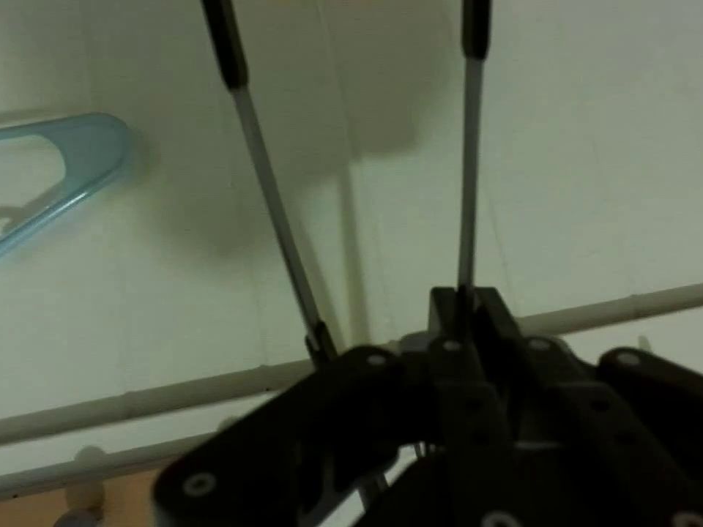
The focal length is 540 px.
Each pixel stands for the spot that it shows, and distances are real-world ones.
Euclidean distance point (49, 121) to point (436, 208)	25.5 cm
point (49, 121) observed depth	34.7 cm
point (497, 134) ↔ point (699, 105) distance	15.1 cm
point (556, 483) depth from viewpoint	8.6 cm
